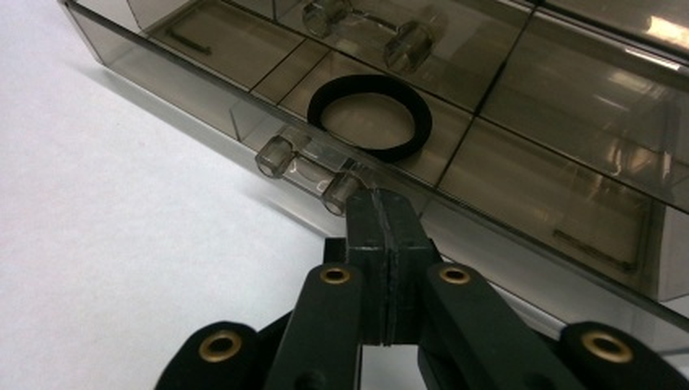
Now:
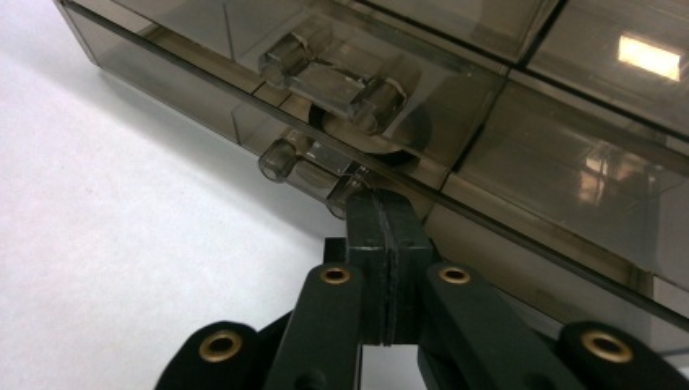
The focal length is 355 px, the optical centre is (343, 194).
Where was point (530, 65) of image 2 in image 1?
[551, 1]
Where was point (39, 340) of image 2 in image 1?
[104, 269]
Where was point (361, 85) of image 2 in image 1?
[393, 32]
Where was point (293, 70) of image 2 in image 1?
[334, 19]
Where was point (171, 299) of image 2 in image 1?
[216, 238]
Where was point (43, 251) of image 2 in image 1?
[101, 195]
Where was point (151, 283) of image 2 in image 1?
[198, 224]
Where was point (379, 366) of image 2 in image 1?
hidden
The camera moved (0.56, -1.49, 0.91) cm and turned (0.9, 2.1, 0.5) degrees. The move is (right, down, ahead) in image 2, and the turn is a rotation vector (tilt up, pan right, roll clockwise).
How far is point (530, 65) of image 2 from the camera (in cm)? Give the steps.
In image 1: (551, 1)
Lens distortion: small
With the camera's turn undone = (551, 1) rotated by (-0.9, -2.1, -0.5) degrees = (531, 10)
Disparity in y = 10 - 65 = -55 px
Pixels from centre = 10 - 194 = -184 px
Depth = (focal length · move down - pixels from centre · move ahead) / disparity = (355 · (-1.49) - (-184) · 0.91) / (-55) = (-528.95 - (-167.44)) / (-55) = -361.51 / (-55) = 6.6 cm
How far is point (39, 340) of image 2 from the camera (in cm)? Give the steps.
In image 1: (104, 269)
Lens distortion: small
With the camera's turn undone = (104, 269) rotated by (-0.9, -2.1, -0.5) degrees = (84, 279)
Disparity in y = 279 - 340 = -61 px
Pixels from centre = 279 - 194 = 85 px
Depth = (focal length · move down - pixels from centre · move ahead) / disparity = (355 · (-1.49) - 85 · 0.91) / (-61) = (-528.95 - 77.35) / (-61) = -606.3 / (-61) = 9.9 cm
